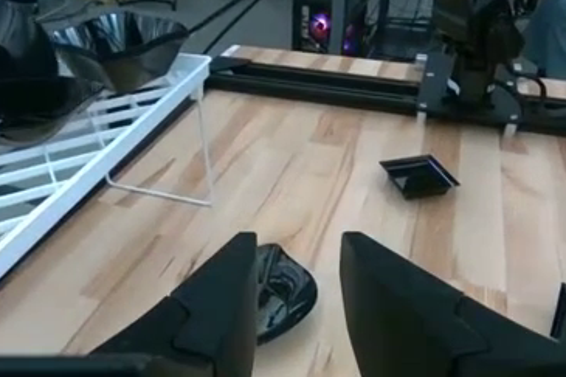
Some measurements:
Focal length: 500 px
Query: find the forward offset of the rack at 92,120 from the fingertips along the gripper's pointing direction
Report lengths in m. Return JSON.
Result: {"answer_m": 0.259}
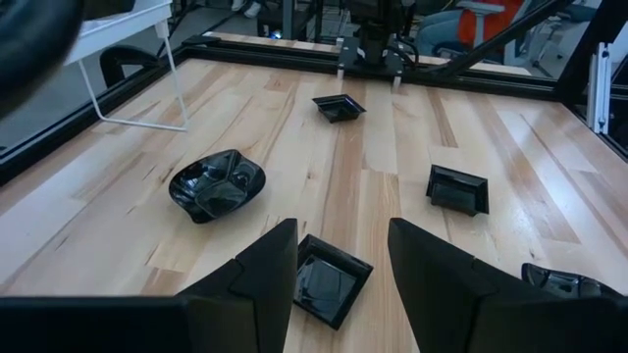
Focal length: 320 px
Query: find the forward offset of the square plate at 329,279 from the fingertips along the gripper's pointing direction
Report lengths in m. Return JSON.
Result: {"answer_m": 0.111}
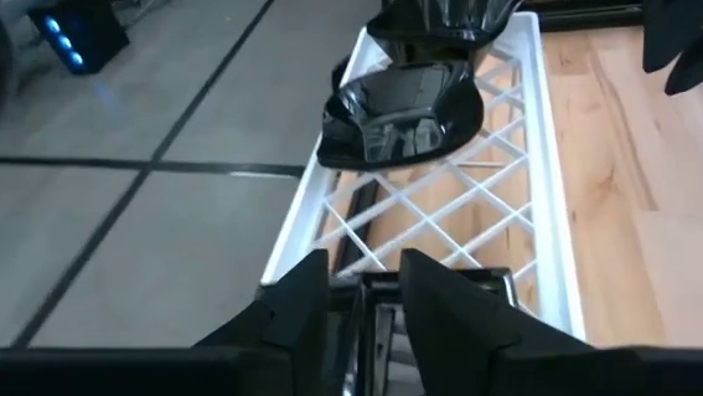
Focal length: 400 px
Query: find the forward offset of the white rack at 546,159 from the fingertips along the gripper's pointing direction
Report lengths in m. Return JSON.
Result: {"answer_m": 0.116}
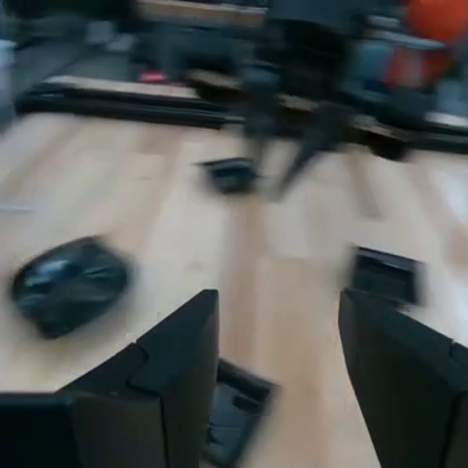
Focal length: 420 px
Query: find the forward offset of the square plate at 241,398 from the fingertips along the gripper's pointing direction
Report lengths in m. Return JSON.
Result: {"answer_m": 0.109}
